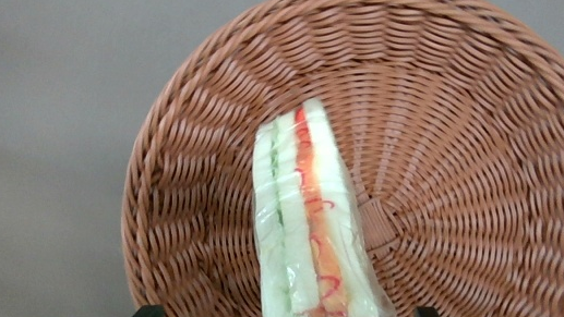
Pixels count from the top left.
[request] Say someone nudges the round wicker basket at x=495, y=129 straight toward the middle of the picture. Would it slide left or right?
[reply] Left.
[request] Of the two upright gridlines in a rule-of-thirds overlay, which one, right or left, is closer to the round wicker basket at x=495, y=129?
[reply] Right.
